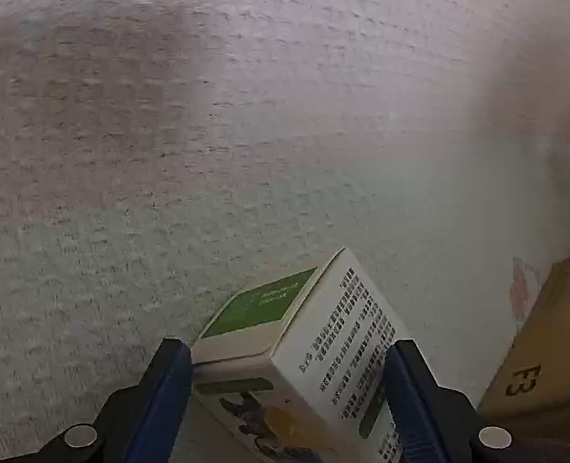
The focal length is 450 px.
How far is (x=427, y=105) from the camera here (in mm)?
246

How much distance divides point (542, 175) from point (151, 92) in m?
0.409

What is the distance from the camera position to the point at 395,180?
24.0 centimetres

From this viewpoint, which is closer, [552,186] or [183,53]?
[183,53]

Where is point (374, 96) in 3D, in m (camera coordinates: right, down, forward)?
(0.043, -0.066, 0.211)

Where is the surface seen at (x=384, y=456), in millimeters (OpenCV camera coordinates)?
(28, 64, 115)

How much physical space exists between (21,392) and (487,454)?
0.385 ft

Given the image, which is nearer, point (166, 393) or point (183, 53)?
point (166, 393)

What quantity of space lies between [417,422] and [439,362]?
0.154 meters

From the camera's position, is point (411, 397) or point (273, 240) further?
point (273, 240)

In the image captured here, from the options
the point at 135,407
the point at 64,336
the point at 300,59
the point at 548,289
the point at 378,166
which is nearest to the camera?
the point at 135,407

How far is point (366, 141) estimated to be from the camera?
224 millimetres

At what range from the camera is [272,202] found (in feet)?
0.595

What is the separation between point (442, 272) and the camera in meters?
0.248

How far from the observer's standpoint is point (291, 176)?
190 millimetres

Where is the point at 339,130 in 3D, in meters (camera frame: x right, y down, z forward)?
(0.025, -0.047, 0.205)

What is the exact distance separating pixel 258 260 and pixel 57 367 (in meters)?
0.084

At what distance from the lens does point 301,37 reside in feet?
0.530

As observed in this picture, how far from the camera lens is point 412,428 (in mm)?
91

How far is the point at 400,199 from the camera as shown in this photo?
0.783 ft

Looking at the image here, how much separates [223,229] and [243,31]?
0.071 m

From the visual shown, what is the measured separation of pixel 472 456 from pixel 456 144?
10.31 inches

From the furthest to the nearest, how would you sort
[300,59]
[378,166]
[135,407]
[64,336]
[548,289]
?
[548,289], [378,166], [300,59], [64,336], [135,407]
